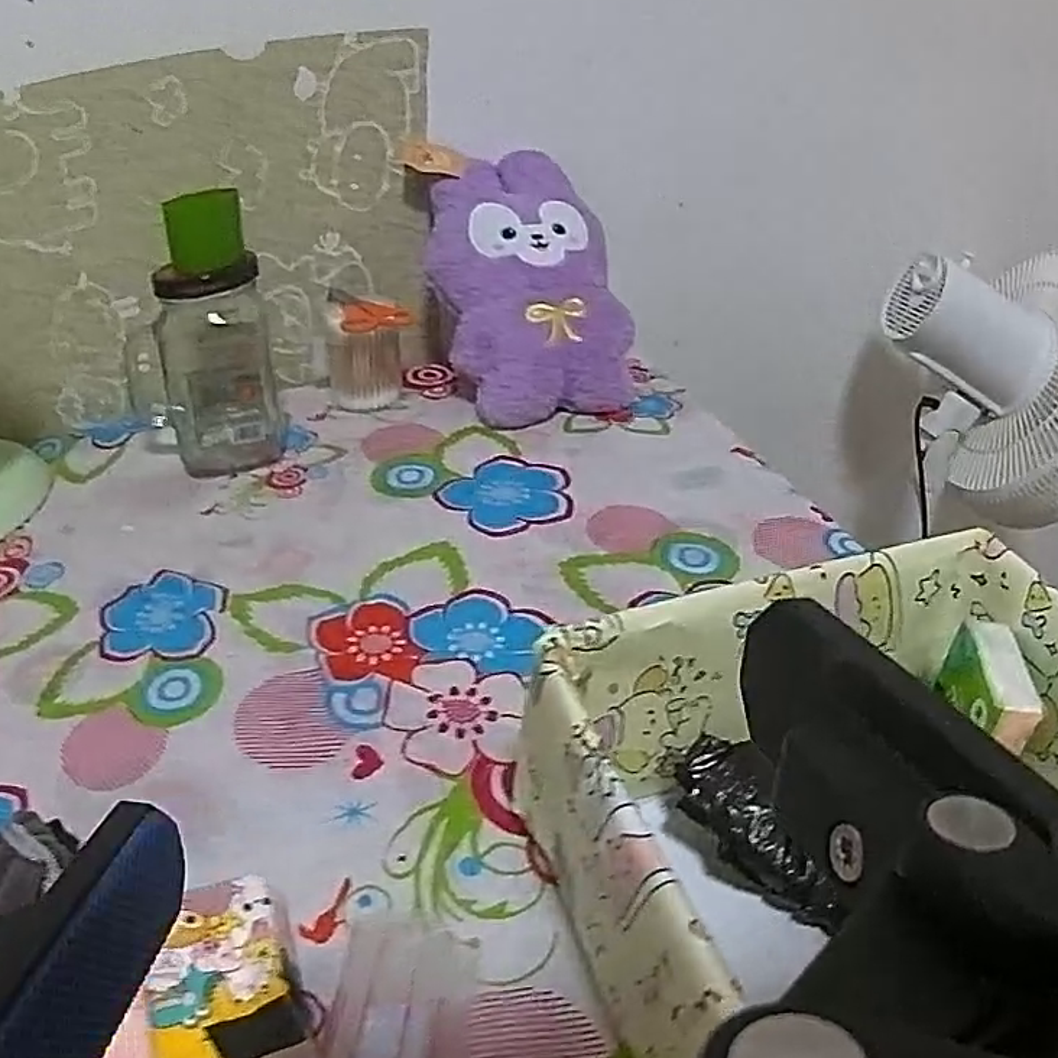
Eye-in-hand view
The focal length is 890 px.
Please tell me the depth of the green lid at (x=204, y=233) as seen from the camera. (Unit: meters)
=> Approximately 0.501 meters
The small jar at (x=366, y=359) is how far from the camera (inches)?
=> Approximately 25.0 inches
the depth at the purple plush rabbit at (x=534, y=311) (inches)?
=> Approximately 23.7 inches
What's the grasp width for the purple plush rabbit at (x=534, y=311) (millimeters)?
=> Approximately 117 millimeters
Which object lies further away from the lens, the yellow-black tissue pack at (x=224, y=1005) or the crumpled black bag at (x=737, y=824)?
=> The crumpled black bag
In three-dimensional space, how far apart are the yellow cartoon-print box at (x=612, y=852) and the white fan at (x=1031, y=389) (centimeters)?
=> Approximately 70.3 centimeters
